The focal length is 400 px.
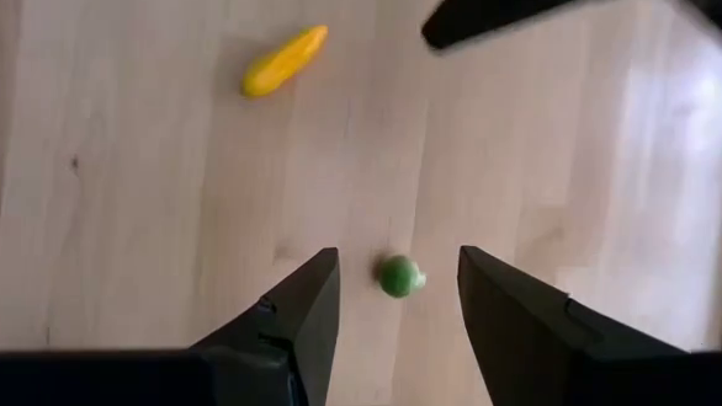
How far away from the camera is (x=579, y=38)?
0.33m

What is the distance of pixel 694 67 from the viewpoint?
386mm

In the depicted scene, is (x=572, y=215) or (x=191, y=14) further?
(x=572, y=215)

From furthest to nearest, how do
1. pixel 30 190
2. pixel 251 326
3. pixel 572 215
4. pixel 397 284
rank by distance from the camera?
pixel 572 215 > pixel 397 284 > pixel 30 190 > pixel 251 326

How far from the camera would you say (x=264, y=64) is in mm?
230

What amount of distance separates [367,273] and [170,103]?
16.3 cm

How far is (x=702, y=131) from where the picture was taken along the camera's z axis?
397 millimetres

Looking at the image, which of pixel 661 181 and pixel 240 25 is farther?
pixel 661 181

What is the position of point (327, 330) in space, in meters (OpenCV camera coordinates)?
(-0.008, 0.028, 0.088)

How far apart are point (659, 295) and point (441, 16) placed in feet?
1.31

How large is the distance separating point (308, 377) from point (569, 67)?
0.34 m

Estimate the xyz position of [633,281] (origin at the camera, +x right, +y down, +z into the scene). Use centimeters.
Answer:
(25.6, 7.4, 37.6)

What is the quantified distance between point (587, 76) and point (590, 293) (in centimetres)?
18.9

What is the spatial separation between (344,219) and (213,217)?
8.3cm

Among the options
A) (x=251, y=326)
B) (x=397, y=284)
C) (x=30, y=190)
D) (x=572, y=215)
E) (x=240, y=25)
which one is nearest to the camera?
(x=251, y=326)

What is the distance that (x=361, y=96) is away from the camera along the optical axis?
0.27m

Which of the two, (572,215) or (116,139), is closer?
(116,139)

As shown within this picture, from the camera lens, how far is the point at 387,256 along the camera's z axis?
0.28m

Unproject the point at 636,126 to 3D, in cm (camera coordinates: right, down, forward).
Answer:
(25.0, -7.0, 36.3)

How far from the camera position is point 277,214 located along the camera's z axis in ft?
0.83

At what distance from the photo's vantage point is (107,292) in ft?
0.72

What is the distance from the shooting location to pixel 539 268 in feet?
1.09

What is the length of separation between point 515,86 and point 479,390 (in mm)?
242
